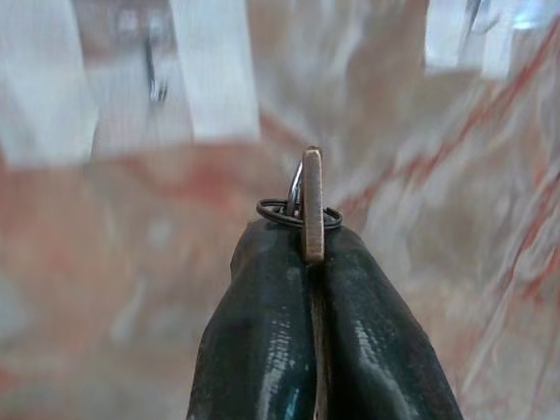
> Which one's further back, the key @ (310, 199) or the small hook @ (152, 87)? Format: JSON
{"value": "small hook"}
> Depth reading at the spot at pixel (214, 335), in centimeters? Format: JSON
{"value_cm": 6.1}
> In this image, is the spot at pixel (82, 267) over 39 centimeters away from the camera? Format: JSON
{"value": false}
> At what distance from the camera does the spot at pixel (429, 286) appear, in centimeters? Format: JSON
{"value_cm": 35.7}
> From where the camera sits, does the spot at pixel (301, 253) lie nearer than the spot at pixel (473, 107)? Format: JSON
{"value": true}
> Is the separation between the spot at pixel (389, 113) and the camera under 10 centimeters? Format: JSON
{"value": false}
